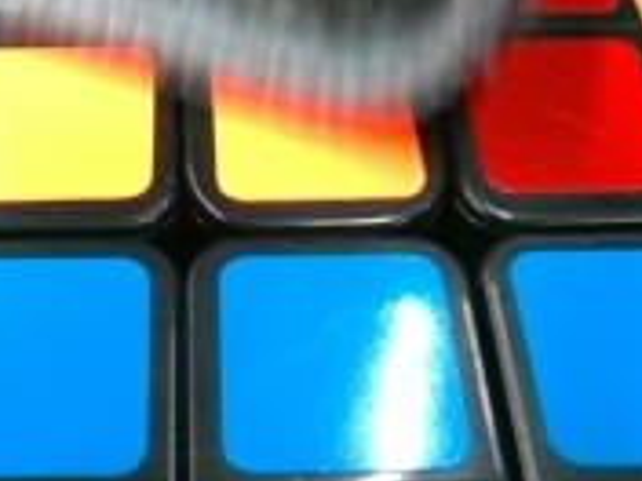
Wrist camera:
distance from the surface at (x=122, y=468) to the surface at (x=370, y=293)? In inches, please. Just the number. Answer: 1
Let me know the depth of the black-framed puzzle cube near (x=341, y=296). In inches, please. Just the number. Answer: 3
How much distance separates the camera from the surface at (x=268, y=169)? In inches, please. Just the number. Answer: 3
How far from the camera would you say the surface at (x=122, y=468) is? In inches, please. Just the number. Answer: 2
